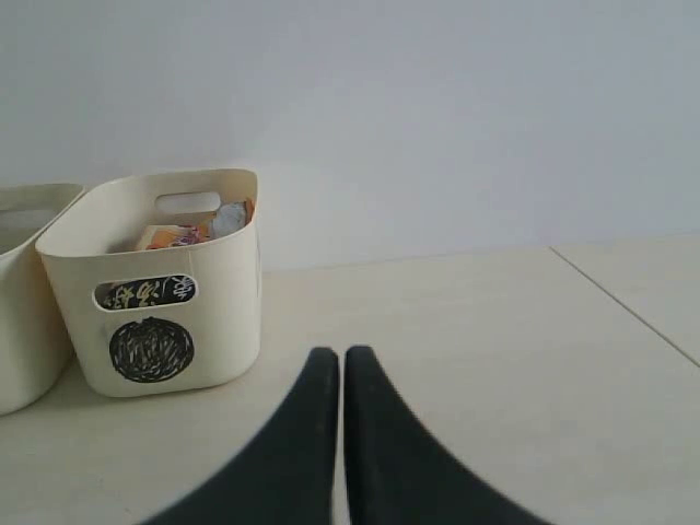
Which has the larger depth value, the black bag at (144, 292) or the orange bag at (168, 236)?
=> The orange bag.
Please determine how far apart the point at (60, 248) and the square bin at (21, 317) are.
=> 6.6 centimetres.
how far away is the square bin at (21, 317) from the camera in this shot
=> 45.5 centimetres.
Based on this photo, what's the distance between the orange bag at (168, 236) and the point at (303, 77)?
=> 22.9 centimetres.
